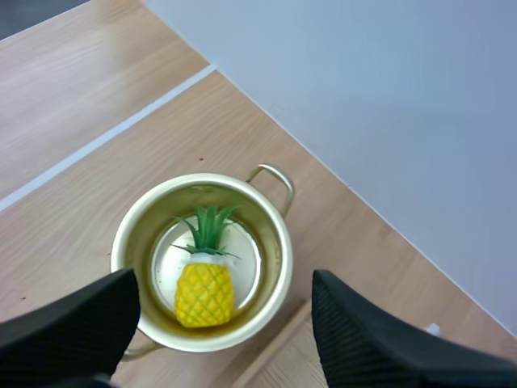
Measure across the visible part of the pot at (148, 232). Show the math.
Physical size ≈ 16.3 cm
Edges: (195, 174), (218, 349)
Apparent size = √((218 - 195)² + (349 - 174)²) = 177 px
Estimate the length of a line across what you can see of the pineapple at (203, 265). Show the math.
Physical size ≈ 11.6 cm
Edges: (203, 327), (204, 209)
Apparent size = √((204 - 203)² + (327 - 209)²) = 118 px
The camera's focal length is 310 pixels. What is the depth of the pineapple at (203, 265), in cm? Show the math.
Depth = focal length · physical size / apparent size = 310 · 11.6 / 118 = 30.5 cm
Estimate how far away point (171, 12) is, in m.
0.45
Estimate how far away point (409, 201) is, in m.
0.34
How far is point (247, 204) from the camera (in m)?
0.33
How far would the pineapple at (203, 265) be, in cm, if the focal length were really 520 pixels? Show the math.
Depth = focal length · physical size / apparent size = 520 · 11.6 / 118 = 51.1 cm
